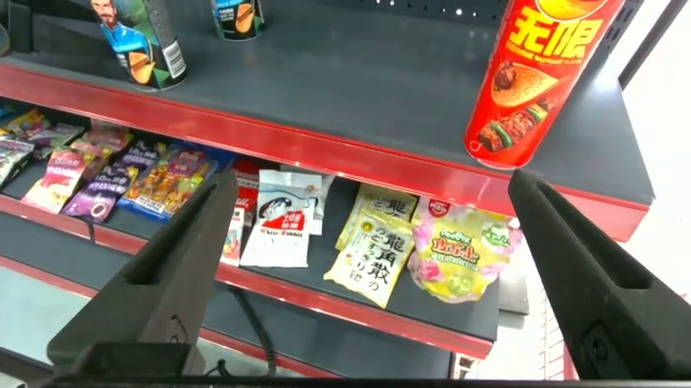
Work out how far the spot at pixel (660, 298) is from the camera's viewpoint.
About 7.3 cm.
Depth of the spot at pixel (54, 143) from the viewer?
About 94.5 cm.
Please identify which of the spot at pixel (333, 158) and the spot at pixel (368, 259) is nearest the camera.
The spot at pixel (333, 158).
